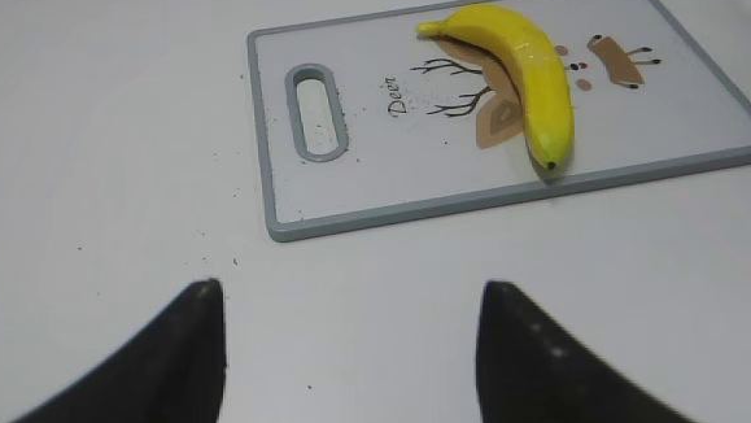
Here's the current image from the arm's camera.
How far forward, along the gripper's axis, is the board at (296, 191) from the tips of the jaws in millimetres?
approximately 307mm
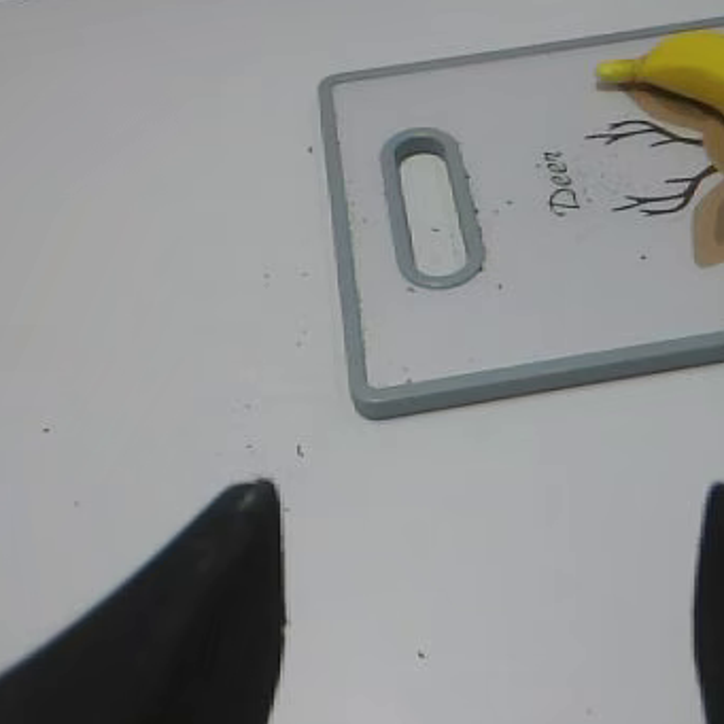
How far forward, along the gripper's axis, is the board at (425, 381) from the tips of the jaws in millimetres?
approximately 287mm
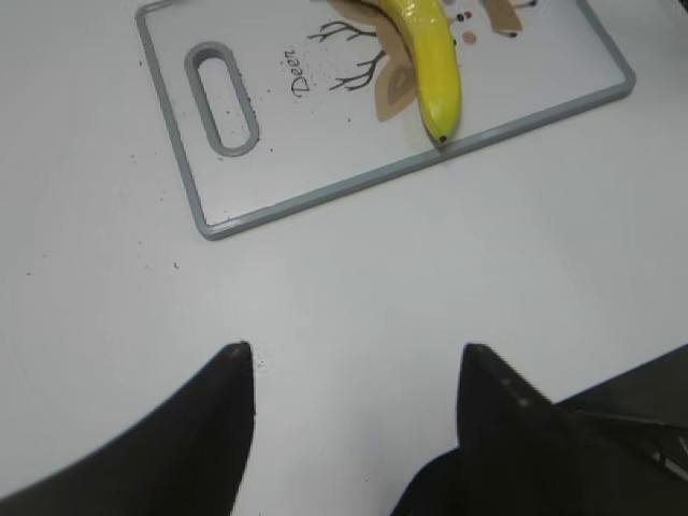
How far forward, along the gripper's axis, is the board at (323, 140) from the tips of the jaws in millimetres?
approximately 313mm
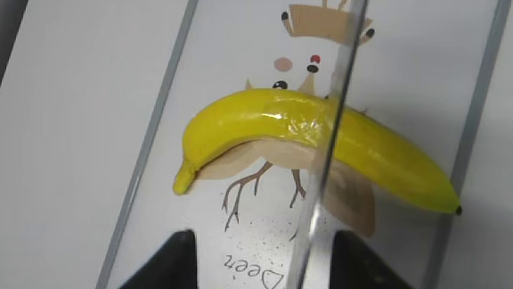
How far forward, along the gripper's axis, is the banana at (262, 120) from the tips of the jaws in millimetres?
approximately 162mm
